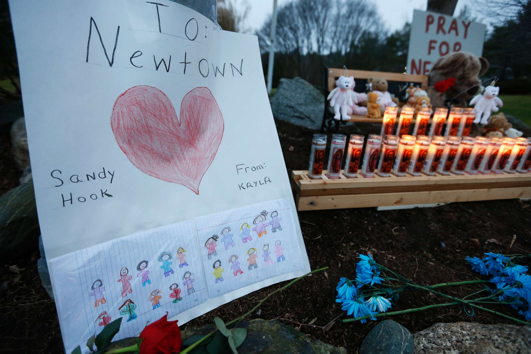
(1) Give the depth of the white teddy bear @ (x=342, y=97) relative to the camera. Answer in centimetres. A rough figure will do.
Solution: 178 cm
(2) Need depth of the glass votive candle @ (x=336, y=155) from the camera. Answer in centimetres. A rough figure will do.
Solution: 122 cm
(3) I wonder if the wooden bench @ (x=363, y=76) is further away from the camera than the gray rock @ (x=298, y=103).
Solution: no
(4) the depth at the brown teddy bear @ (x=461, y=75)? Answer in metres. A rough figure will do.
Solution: 2.14 m
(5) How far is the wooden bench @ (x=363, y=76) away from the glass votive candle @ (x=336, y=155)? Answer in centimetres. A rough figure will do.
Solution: 106 cm
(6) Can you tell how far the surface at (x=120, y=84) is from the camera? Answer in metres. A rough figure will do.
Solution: 0.78 m
